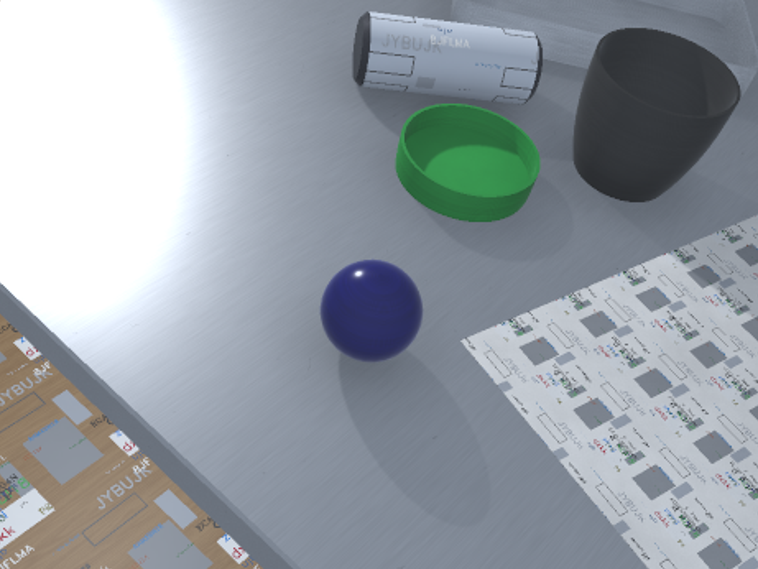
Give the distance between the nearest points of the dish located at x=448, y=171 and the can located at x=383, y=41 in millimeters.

23 mm.

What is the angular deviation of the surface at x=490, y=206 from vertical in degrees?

1°.

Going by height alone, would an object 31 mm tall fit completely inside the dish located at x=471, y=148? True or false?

False.

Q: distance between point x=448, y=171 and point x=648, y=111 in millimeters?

136 mm.

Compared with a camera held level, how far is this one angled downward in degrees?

46°.

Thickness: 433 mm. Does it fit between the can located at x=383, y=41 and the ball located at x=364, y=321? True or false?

False.

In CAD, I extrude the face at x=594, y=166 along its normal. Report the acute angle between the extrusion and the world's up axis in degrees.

74°.

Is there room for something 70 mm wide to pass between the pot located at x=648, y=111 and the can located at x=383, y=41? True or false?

False.

